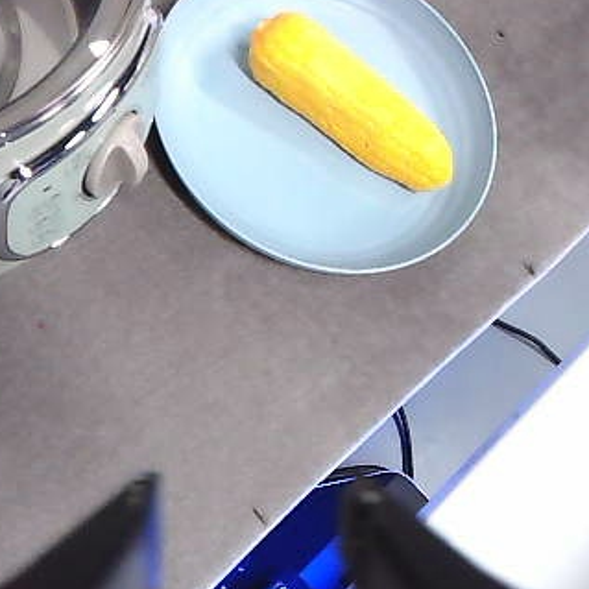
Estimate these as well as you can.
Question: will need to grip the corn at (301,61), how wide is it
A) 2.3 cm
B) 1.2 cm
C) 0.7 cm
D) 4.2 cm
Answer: D

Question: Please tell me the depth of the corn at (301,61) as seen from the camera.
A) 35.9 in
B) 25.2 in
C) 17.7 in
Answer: C

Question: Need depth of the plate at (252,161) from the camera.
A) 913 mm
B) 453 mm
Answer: B

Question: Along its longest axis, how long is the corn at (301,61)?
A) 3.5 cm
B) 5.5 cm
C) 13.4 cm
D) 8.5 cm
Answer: C

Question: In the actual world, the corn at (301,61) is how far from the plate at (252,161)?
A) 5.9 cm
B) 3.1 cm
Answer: A

